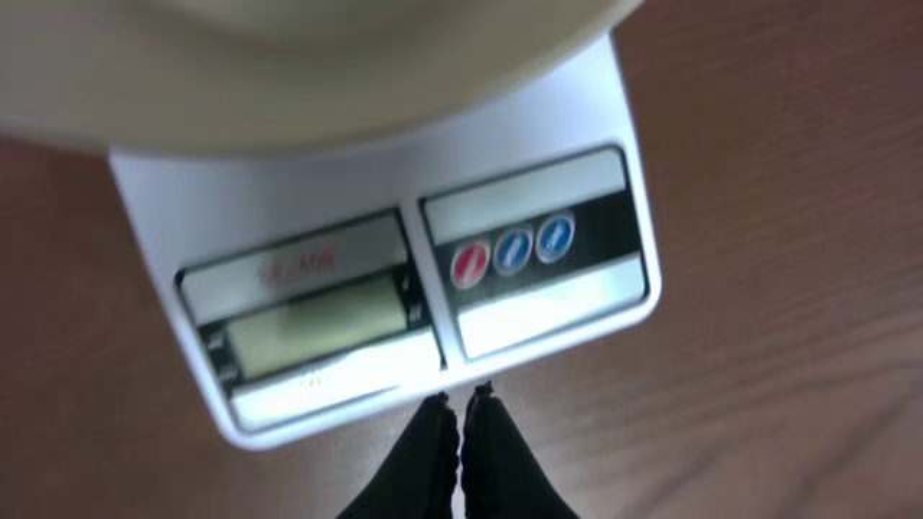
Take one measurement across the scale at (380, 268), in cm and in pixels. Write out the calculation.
Physical span ≈ 15.1 cm
Opposite edges: (163, 305), (645, 194)
Apparent span = √((645 − 163)² + (305 − 194)²) = 495 px
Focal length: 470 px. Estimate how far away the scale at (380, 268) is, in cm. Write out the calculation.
Distance = focal length × physical span / apparent span = 470 × 15.1 / 495 = 14.3 cm
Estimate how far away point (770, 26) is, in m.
0.18
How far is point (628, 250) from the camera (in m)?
0.15
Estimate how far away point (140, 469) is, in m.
0.15
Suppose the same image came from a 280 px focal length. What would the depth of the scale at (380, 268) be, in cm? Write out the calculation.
Distance = focal length × physical span / apparent span = 280 × 15.1 / 495 = 8.5 cm
